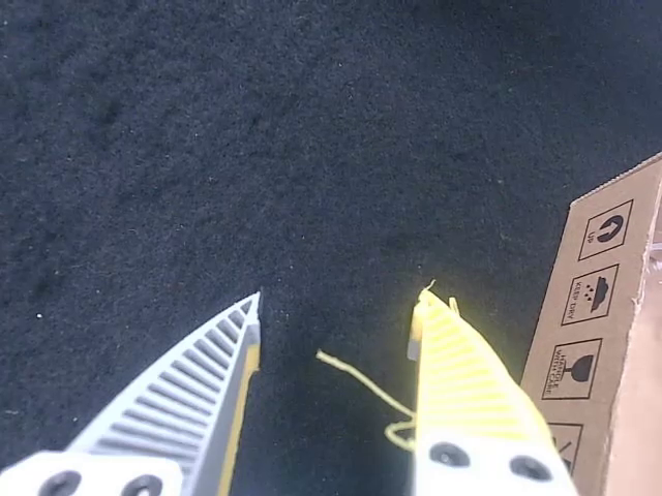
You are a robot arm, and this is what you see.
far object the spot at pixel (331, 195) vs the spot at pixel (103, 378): The spot at pixel (331, 195)
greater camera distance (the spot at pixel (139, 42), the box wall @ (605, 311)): The spot at pixel (139, 42)
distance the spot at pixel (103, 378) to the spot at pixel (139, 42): 13.5 cm
